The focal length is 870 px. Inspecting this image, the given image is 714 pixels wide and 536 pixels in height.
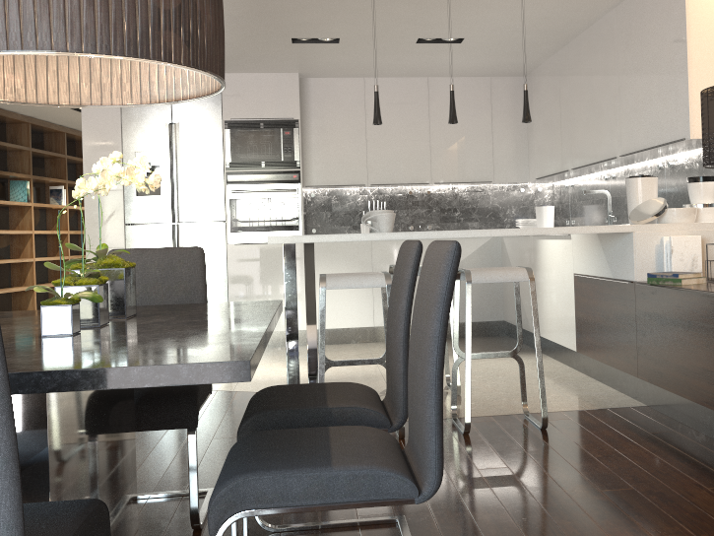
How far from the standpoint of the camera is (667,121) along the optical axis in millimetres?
4963

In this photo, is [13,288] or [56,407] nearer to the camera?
[56,407]

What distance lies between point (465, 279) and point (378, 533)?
1606 mm

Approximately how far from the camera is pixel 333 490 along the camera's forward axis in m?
1.88

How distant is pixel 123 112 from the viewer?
7.88m

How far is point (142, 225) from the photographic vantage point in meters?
7.91

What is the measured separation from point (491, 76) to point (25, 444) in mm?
6971

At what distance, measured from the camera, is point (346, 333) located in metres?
8.07

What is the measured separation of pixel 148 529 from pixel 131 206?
5191 mm

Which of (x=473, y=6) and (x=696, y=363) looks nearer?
(x=696, y=363)

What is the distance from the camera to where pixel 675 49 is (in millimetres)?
4801

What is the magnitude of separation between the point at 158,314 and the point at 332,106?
18.8 feet

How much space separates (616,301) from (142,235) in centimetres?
453

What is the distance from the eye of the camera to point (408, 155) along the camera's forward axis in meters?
8.26

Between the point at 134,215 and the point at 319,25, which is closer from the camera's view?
the point at 319,25

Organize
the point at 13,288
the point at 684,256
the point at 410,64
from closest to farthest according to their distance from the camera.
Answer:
the point at 684,256
the point at 410,64
the point at 13,288

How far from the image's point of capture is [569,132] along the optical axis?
6.92m

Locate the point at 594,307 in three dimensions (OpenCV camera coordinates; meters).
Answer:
(1.50, 0.25, 5.39)

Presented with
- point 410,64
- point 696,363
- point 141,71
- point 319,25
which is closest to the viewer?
point 141,71

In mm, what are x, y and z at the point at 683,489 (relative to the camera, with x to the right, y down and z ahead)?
(1218, 827, 3171)

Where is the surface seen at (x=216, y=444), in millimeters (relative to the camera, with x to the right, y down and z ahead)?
(-674, 851, 4310)

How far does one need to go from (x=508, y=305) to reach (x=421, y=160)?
5.36 feet

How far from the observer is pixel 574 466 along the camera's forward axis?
11.7ft
